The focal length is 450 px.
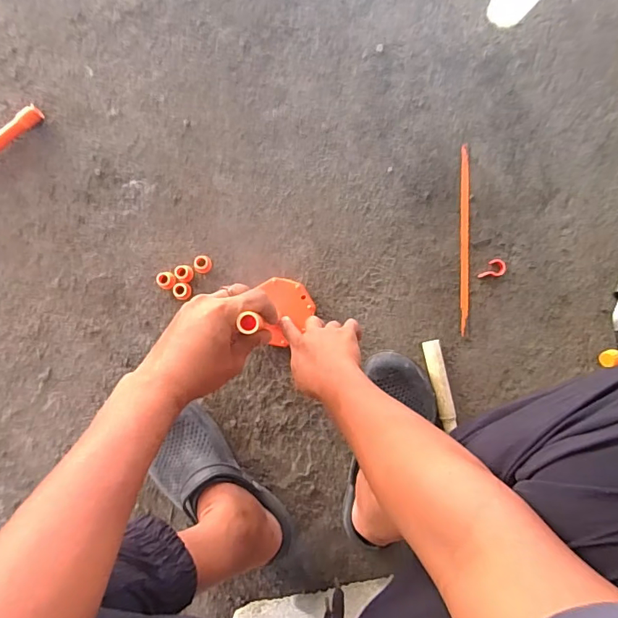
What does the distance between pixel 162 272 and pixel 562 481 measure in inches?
23.06

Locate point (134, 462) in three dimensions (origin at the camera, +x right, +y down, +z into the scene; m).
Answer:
(-0.126, 0.111, 0.329)

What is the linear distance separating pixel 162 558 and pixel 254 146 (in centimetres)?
58.3

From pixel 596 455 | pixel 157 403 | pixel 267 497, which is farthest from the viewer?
pixel 267 497

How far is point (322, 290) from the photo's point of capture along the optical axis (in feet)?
2.364

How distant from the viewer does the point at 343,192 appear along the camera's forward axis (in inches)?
28.50

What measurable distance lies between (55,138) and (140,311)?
12.06 inches

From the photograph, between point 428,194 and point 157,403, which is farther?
point 428,194

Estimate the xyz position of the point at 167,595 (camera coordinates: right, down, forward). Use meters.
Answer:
(-0.141, 0.287, 0.455)

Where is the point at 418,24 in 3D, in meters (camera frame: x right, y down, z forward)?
(0.177, -0.459, 0.732)

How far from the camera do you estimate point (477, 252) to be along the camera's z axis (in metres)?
0.718

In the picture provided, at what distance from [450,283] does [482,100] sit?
299 mm

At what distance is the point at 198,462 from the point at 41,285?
37.4 centimetres

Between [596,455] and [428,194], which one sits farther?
[428,194]

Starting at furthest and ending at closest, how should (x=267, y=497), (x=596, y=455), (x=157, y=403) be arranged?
(x=267, y=497), (x=157, y=403), (x=596, y=455)

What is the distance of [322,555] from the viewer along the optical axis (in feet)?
2.323

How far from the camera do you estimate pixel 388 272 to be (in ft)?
2.368

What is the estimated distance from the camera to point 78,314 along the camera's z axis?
716mm

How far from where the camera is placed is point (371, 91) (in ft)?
2.401

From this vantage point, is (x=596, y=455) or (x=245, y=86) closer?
(x=596, y=455)

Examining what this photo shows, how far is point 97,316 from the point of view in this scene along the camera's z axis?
0.717 m

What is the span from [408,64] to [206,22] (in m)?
0.333

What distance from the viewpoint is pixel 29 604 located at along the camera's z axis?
0.809 ft
